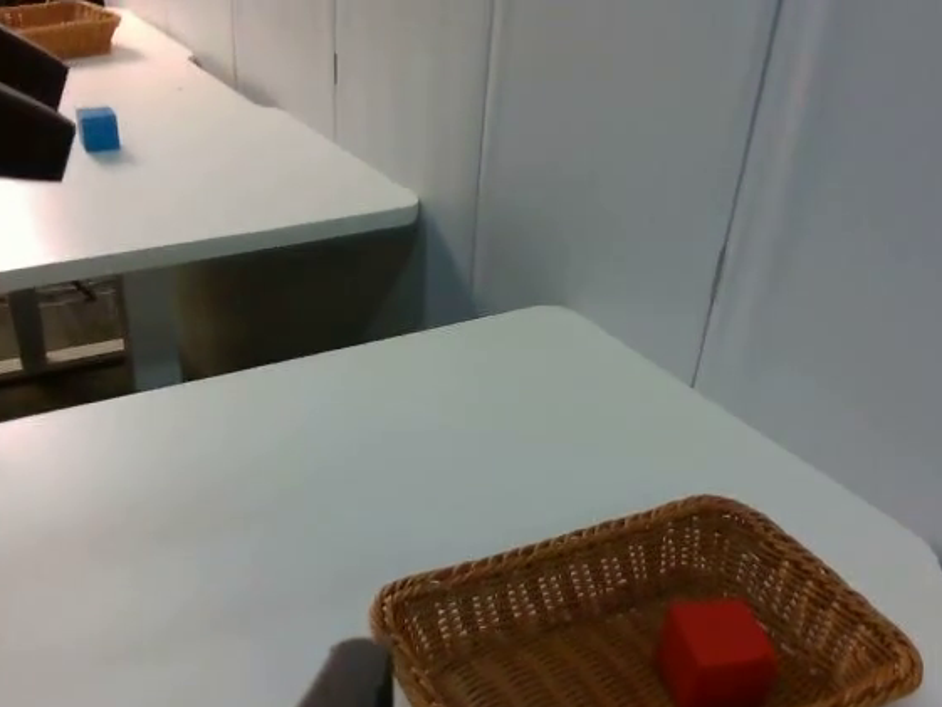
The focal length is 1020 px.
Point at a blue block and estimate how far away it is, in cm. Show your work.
Location: (96, 121)
Opposite edges: (95, 108), (101, 149)
Apparent size = √((101 − 95)² + (149 − 108)²) = 41 px
Real size ≈ 5.5 cm
Distance = focal length × real size / apparent size = 1020 × 5.5 / 41 = 136.8 cm
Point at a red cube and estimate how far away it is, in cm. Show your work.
Location: (716, 654)
Opposite edges: (658, 662), (774, 653)
Apparent size = √((774 − 658)² + (662 − 653)²) = 116 px
Real size ≈ 7.1 cm
Distance = focal length × real size / apparent size = 1020 × 7.1 / 116 = 62.4 cm
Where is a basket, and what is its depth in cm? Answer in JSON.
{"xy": [523, 647], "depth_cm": 65.8}
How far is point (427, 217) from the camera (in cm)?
133.2
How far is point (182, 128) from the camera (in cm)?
154.7
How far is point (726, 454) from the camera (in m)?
0.89
